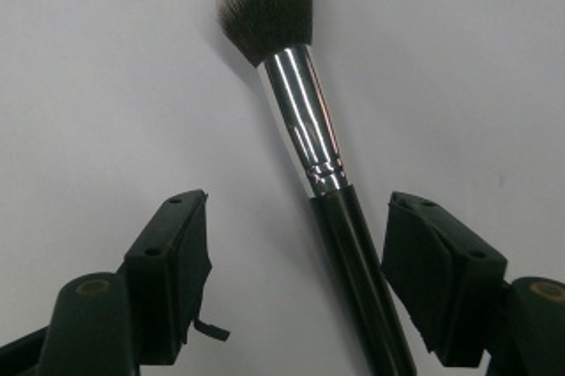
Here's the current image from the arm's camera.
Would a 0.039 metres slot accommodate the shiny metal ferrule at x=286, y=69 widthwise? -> yes
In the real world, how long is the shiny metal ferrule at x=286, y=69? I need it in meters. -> 0.050 metres
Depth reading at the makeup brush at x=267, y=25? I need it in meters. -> 0.123 metres
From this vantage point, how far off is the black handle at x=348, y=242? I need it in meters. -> 0.133 metres
